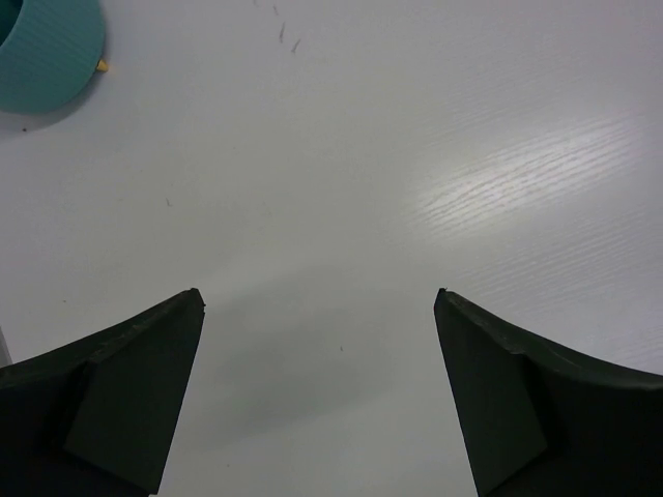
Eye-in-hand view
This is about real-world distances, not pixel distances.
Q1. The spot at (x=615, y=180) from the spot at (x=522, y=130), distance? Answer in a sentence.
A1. distance from the spot at (x=615, y=180) to the spot at (x=522, y=130) is roughly 0.082 meters

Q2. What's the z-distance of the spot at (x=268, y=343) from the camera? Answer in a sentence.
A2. From the lens, the spot at (x=268, y=343) is about 0.349 meters away.

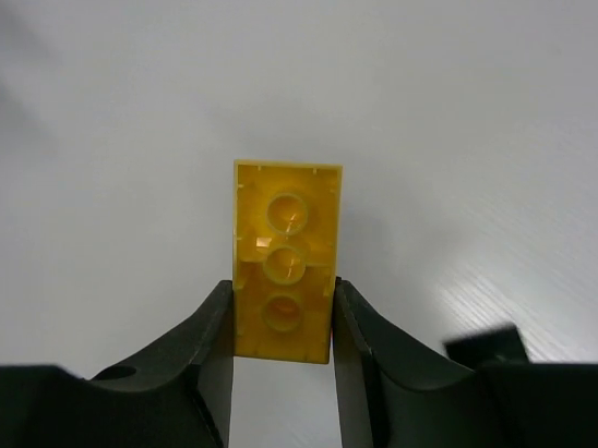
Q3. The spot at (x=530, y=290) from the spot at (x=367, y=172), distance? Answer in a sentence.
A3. distance from the spot at (x=530, y=290) to the spot at (x=367, y=172) is roughly 0.133 meters

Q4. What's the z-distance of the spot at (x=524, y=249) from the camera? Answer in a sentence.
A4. From the lens, the spot at (x=524, y=249) is about 0.279 meters away.

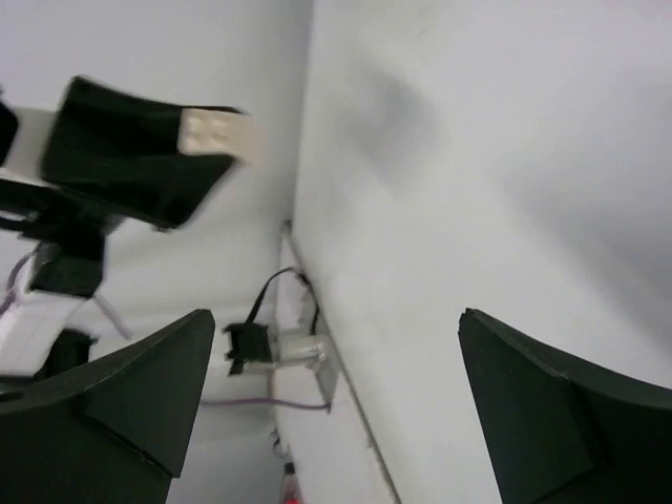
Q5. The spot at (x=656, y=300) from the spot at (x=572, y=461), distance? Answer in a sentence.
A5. distance from the spot at (x=656, y=300) to the spot at (x=572, y=461) is roughly 0.161 meters

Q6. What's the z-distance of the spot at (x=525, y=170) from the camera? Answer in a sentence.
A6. From the lens, the spot at (x=525, y=170) is about 0.267 meters away.

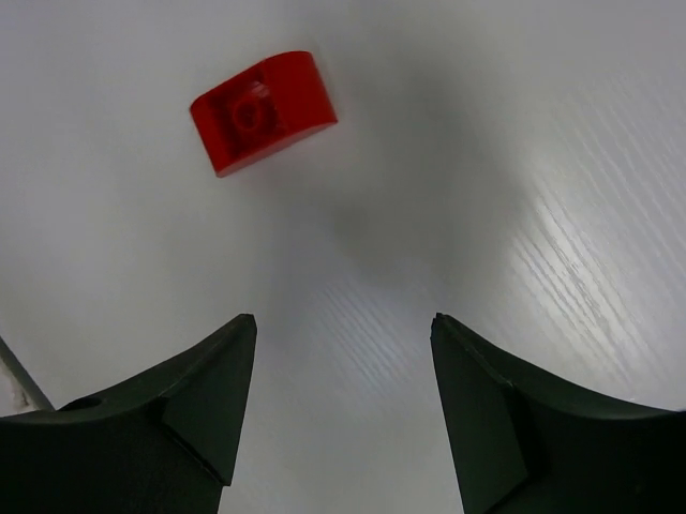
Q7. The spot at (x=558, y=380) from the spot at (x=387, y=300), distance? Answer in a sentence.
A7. distance from the spot at (x=558, y=380) to the spot at (x=387, y=300) is roughly 0.114 meters

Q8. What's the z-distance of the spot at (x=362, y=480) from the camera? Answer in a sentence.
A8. From the lens, the spot at (x=362, y=480) is about 0.224 meters away.

